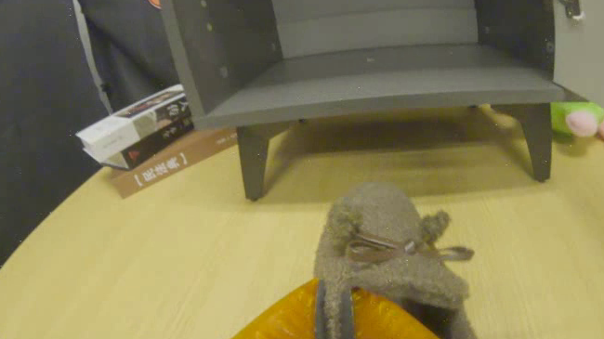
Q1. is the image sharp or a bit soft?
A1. a bit soft, fine detail is blurry

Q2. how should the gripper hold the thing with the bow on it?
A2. gently, it's soft and squashes easily

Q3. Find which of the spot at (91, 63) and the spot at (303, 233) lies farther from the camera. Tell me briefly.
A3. The spot at (91, 63).

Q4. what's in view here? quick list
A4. grey cabinet, fuzzy brown item, books, green and pink object, table, orange gripper

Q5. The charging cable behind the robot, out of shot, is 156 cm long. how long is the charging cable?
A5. 156 cm

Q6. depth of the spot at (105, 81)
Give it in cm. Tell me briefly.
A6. 81.8 cm or so.

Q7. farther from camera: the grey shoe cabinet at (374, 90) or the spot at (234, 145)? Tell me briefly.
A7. I'd go with the spot at (234, 145).

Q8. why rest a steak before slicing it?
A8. Resting helps it hold on to its juices when you cut it.

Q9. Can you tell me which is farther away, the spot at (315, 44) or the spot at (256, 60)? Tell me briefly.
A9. It would be the spot at (315, 44).

